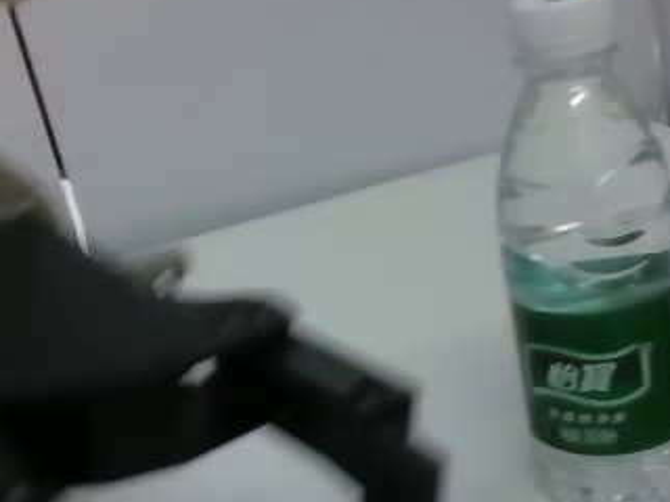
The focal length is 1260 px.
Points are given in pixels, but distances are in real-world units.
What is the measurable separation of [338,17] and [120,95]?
0.14 m

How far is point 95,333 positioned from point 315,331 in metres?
0.36

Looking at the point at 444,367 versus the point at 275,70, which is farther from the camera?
the point at 275,70

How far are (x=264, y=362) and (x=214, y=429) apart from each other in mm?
20

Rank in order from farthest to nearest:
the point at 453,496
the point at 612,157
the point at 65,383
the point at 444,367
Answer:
the point at 444,367, the point at 453,496, the point at 612,157, the point at 65,383

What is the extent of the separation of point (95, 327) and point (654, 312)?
196 millimetres

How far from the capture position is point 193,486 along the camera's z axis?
1.678 ft

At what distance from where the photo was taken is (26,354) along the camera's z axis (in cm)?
27.4

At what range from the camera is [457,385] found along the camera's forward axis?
0.55 metres

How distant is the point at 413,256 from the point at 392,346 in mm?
114

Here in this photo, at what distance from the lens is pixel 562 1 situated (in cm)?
38.2

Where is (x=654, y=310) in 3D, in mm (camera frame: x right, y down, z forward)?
(102, 19, 402)

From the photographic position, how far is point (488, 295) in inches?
25.00

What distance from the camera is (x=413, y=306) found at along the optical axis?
0.64 meters

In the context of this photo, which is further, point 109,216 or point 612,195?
point 109,216

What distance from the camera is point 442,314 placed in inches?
24.55

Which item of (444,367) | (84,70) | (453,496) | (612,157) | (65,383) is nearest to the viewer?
(65,383)

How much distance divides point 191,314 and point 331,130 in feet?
1.77

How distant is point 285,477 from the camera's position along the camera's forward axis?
503 millimetres

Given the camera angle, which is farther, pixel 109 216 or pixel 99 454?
pixel 109 216

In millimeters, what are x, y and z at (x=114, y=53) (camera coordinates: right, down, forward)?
(-132, -118, 773)

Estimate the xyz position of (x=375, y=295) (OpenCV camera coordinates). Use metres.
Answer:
(0.021, 0.024, 0.663)

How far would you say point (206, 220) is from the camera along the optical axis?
32.36 inches
